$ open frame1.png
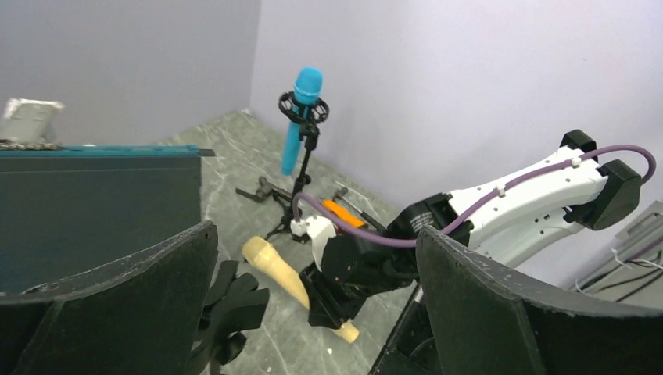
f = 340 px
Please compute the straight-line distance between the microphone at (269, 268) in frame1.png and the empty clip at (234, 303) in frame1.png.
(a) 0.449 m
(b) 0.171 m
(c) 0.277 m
(c)
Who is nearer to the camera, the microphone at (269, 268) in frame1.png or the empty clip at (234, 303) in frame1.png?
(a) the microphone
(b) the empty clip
(b)
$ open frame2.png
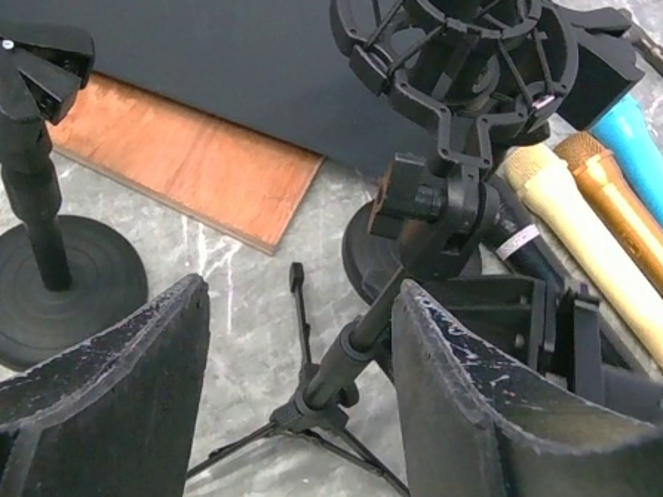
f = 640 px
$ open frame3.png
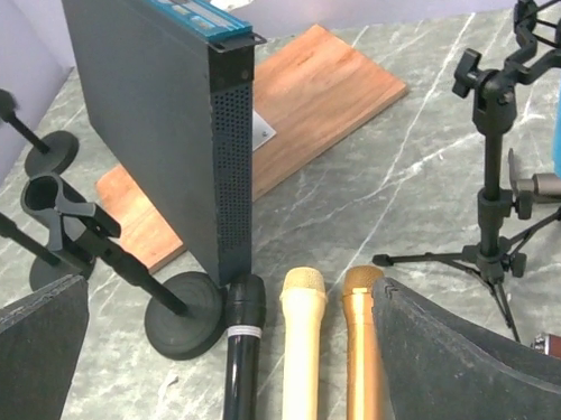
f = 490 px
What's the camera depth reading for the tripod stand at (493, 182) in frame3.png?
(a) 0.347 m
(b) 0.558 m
(a)
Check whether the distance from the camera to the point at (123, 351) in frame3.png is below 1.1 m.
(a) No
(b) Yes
(b)
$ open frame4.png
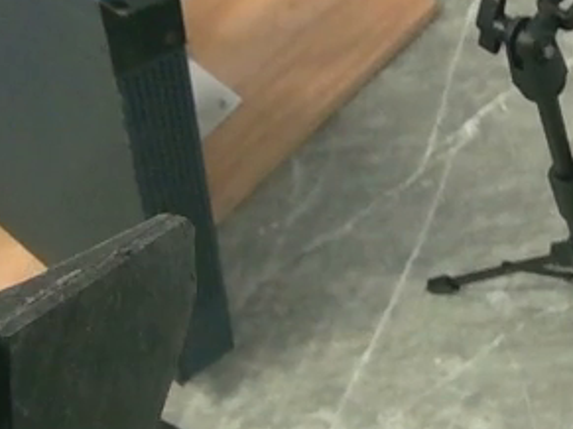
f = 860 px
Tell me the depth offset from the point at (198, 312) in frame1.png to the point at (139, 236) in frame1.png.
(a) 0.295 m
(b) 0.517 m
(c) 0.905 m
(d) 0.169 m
(a)
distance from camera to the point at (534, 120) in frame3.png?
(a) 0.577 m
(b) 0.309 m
(a)
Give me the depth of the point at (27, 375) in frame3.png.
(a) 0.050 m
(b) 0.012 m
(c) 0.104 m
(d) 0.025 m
(c)
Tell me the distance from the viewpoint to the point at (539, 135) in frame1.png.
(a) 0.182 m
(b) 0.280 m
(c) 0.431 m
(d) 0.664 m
(d)
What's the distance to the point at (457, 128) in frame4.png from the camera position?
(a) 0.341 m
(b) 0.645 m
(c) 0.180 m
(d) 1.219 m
(b)
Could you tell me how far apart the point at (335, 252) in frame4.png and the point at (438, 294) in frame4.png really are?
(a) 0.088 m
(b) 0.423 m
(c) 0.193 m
(a)
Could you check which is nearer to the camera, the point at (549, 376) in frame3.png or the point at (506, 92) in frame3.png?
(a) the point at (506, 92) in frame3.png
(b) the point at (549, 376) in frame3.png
(b)
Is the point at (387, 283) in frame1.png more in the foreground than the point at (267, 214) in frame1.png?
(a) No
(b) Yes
(b)
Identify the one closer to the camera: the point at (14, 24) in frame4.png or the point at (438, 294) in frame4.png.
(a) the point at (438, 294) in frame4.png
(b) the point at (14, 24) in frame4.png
(b)
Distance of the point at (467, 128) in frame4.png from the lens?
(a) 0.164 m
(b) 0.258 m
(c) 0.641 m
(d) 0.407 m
(c)
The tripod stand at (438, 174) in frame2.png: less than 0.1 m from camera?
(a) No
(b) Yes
(a)
